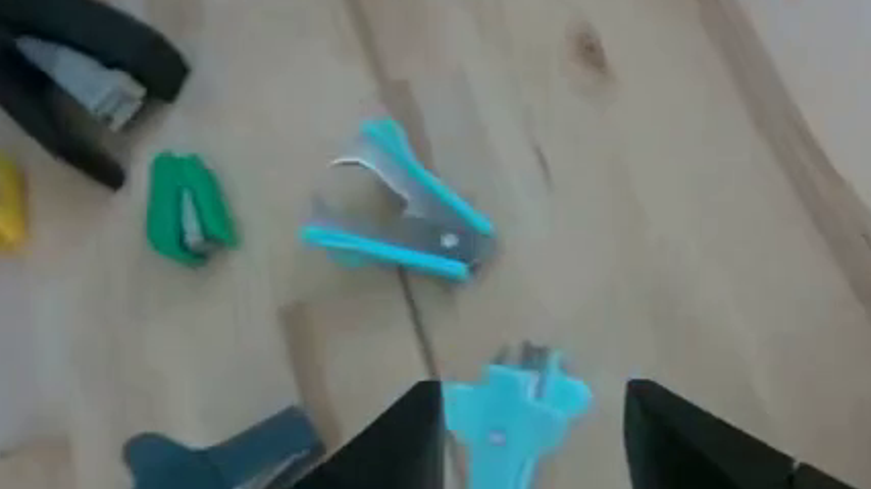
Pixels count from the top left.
Which direction, right or left, in the image should the light-teal clawed staple remover located at <513, 430> be carried to place it onto the small green plastic remover located at <184, 208>?
a. right b. left
Answer: b
In a horizontally flipped copy of this photo, which side would the light-teal clawed staple remover located at <513, 430> be on compared with the small green plastic remover located at <184, 208>, left or right?
a. left b. right
Answer: a
Would shoving the dark grey remover located at <215, 477> leftward bring it closer to the middle of the picture?
a. no b. yes
Answer: a
If the dark grey remover located at <215, 477> must leave the photo by the nearest side, which way does it travel, right or left?
a. left b. right
Answer: a
